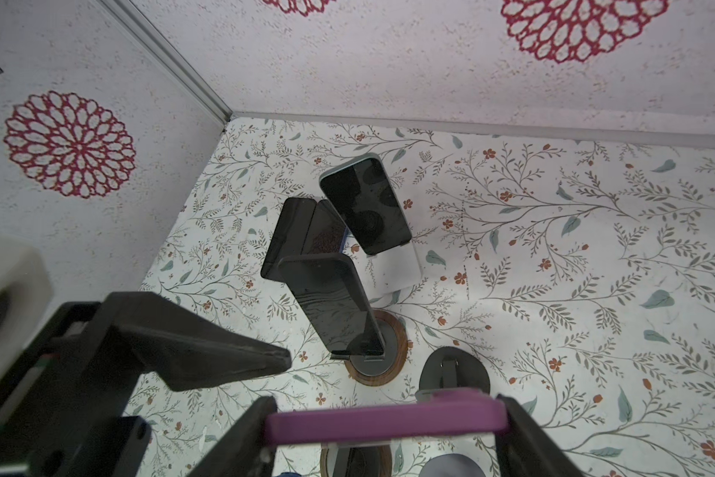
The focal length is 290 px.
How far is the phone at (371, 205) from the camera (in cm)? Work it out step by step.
Physical size ≈ 6.8 cm
Opposite edges: (342, 218), (394, 195)
Size in the image = √((394 - 342)² + (218 - 195)²) = 57 px
Distance from the camera = focal length · physical size / size in the image = 290 · 6.8 / 57 = 34.6 cm
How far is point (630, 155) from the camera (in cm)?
38.6
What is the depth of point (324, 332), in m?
0.31
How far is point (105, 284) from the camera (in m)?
0.59
